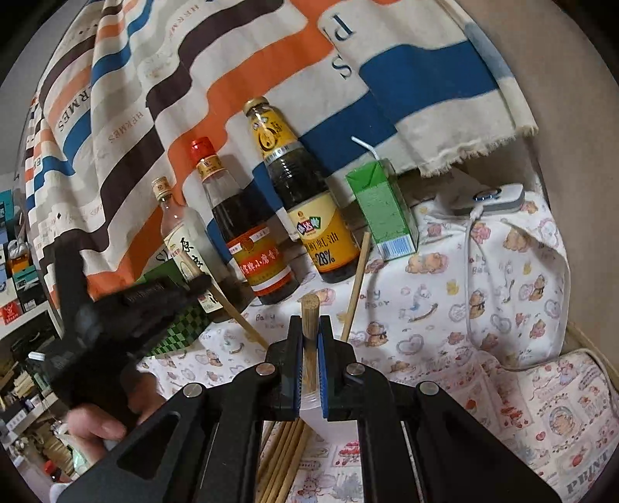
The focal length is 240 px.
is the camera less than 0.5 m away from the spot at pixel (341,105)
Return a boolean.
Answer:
True
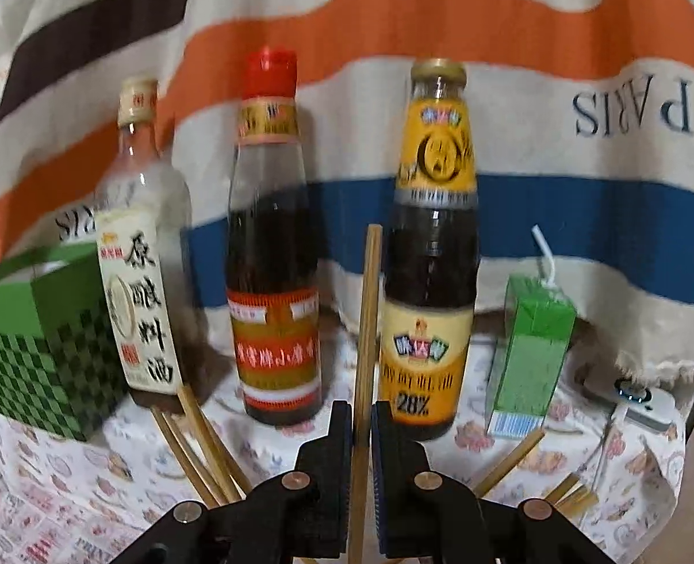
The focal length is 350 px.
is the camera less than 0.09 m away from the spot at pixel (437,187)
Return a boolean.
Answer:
False
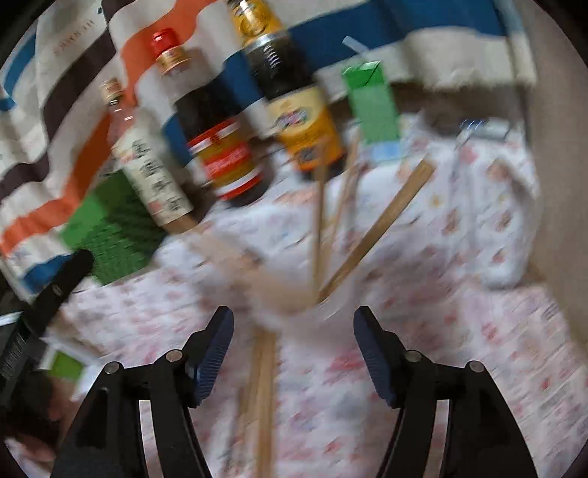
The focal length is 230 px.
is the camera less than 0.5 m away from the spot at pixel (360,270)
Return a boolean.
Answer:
True
